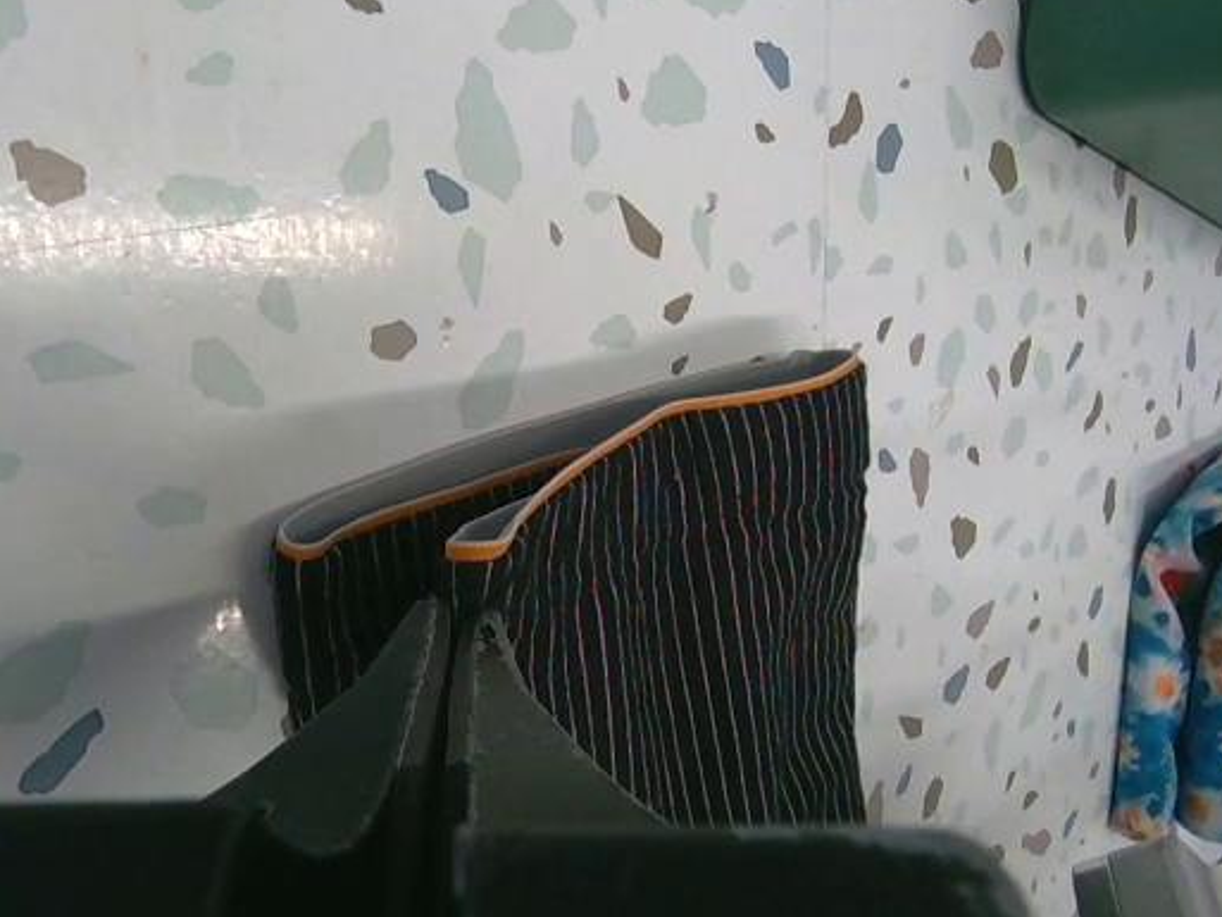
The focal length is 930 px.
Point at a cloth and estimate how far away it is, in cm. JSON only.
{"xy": [1189, 663], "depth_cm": 43.2}
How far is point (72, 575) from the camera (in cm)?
15.1
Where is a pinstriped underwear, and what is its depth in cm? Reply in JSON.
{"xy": [661, 539], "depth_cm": 21.6}
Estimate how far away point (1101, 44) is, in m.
0.289
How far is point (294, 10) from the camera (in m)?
0.162
